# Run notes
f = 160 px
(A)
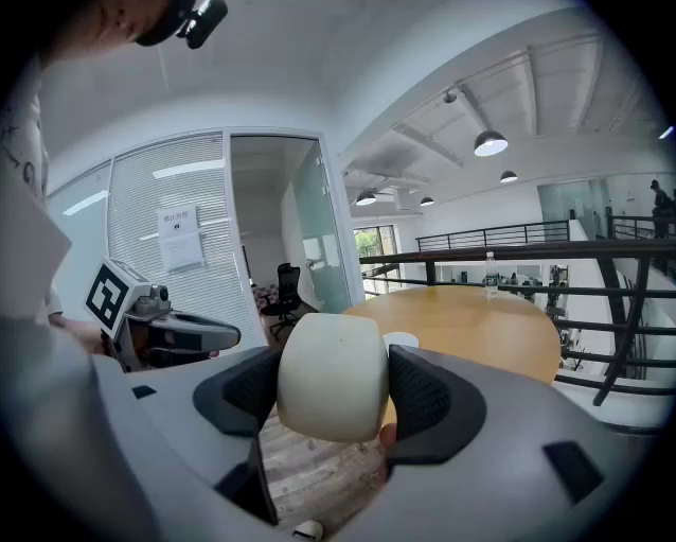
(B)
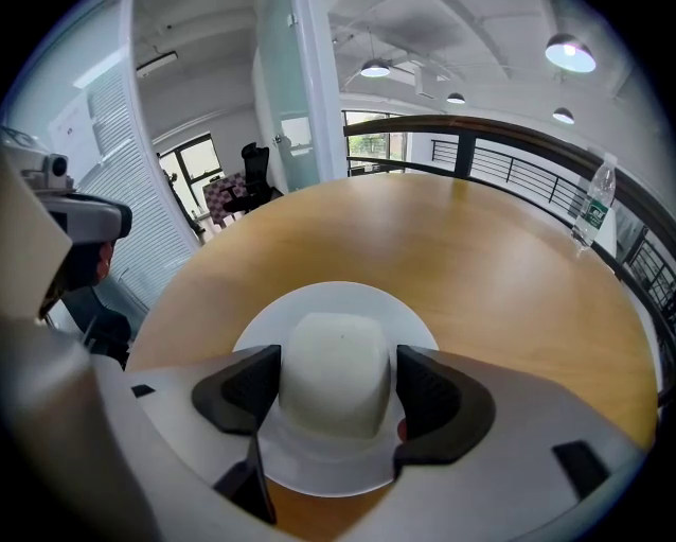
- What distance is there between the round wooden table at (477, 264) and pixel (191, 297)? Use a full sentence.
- The estimated distance from pixel (191, 297) to the round wooden table at (477, 264) is 0.37 m.
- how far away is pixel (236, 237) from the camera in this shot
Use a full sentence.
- Pixel (236, 237) sits 0.29 m from the camera.
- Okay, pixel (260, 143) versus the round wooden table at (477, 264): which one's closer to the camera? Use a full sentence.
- Between pixel (260, 143) and the round wooden table at (477, 264), the lens is nearest to the round wooden table at (477, 264).
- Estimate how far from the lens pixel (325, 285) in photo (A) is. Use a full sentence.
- The distance from the camera to pixel (325, 285) in photo (A) comes out to 2.06 m.
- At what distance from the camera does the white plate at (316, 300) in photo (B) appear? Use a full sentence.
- The camera sees the white plate at (316, 300) in photo (B) at a depth of 0.14 m.
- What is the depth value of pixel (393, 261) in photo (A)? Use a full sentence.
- Measured from the camera, pixel (393, 261) in photo (A) is 1.42 m away.
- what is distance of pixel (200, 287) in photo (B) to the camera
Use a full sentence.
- From the lens, pixel (200, 287) in photo (B) is about 0.19 m away.
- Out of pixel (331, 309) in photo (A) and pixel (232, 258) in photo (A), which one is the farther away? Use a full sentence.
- Of the pair pixel (331, 309) in photo (A) and pixel (232, 258) in photo (A), the one farther out is pixel (331, 309) in photo (A).
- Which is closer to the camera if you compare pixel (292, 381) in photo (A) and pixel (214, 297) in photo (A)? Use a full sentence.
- Between pixel (292, 381) in photo (A) and pixel (214, 297) in photo (A), the one that comes first in depth is pixel (292, 381) in photo (A).
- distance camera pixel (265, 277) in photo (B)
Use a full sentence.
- The estimated depth of pixel (265, 277) in photo (B) from the camera is 0.18 m.
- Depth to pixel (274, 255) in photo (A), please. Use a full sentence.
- From the lens, pixel (274, 255) in photo (A) is about 4.10 m away.
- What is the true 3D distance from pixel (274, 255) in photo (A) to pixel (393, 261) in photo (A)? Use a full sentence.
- distance from pixel (274, 255) in photo (A) to pixel (393, 261) in photo (A) is roughly 3.49 m
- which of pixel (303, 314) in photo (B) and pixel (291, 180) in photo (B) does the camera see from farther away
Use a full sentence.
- Ranking pixel (303, 314) in photo (B) and pixel (291, 180) in photo (B) by depth, the farther comes out as pixel (291, 180) in photo (B).
